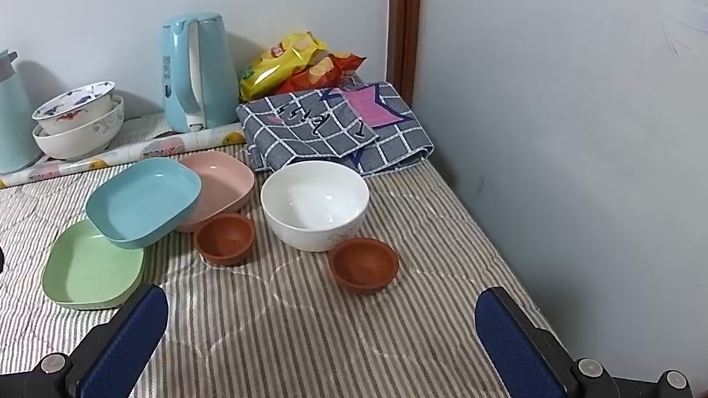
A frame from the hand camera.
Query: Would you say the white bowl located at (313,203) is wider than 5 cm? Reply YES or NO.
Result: YES
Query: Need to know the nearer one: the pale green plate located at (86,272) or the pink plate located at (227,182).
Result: The pale green plate
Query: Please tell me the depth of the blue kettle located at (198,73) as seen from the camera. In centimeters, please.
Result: Roughly 54.7 cm
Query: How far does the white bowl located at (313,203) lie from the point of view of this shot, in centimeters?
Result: Roughly 44.7 cm
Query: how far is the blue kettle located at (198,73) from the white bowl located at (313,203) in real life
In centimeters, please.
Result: Roughly 29.6 cm
